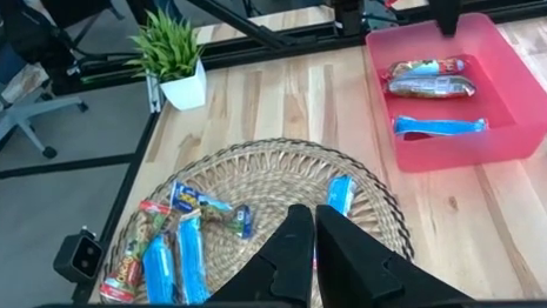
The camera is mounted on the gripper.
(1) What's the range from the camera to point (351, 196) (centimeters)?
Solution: 45.7 centimeters
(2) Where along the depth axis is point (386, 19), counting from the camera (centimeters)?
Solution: 69.1 centimeters
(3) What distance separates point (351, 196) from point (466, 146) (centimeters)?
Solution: 14.9 centimeters
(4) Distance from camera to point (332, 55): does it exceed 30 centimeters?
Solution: yep
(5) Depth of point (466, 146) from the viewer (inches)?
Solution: 17.6 inches
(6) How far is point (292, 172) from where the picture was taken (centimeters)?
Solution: 52.7 centimeters
